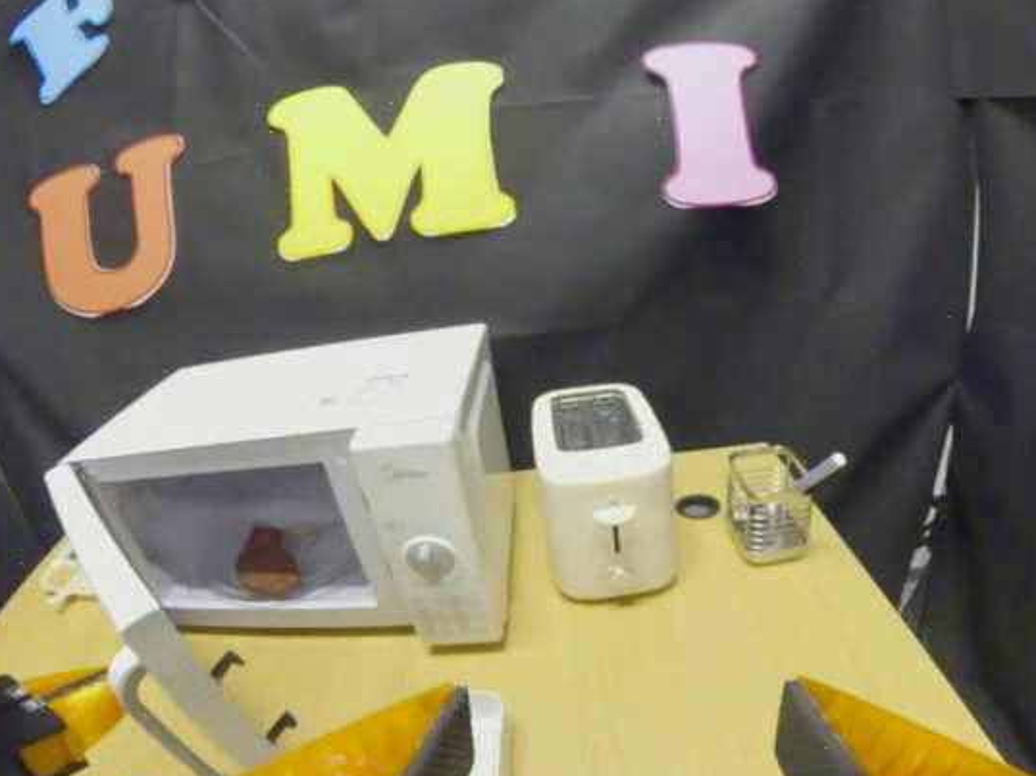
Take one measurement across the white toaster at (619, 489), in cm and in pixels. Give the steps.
Real size ≈ 11.6 cm
Edge pixels: (543, 500), (671, 482)
Size in the image = √((671 − 543)² + (500 − 482)²) = 129 px
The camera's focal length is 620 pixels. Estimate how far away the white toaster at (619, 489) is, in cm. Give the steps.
Depth = focal length × real size / size in the image = 620 × 11.6 / 129 = 55.8 cm
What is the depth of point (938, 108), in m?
0.716
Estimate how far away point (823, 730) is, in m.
0.110
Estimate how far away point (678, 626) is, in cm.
55.4
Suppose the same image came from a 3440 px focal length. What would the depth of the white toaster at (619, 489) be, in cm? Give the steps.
Depth = focal length × real size / size in the image = 3440 × 11.6 / 129 = 309.3 cm
